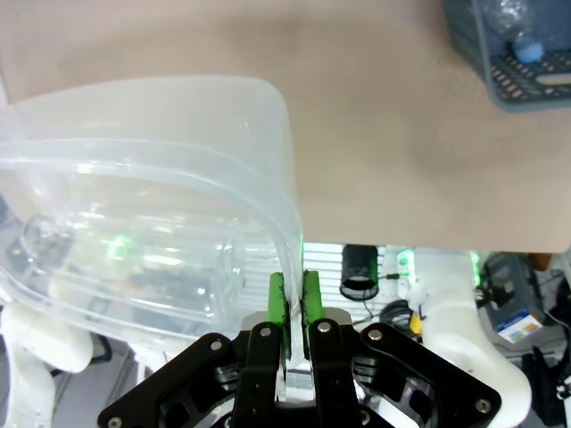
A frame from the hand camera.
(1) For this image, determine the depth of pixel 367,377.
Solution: From where the picture was taken, pixel 367,377 is about 10.3 cm away.
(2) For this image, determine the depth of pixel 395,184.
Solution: From where the picture was taken, pixel 395,184 is about 39.6 cm away.
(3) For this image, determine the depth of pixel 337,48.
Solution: From where the picture was taken, pixel 337,48 is about 29.8 cm away.
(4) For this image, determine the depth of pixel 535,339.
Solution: From where the picture was taken, pixel 535,339 is about 193.3 cm away.
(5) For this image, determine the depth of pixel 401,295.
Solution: From where the picture was taken, pixel 401,295 is about 72.8 cm away.
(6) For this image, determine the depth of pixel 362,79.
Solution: From where the picture was taken, pixel 362,79 is about 31.7 cm away.
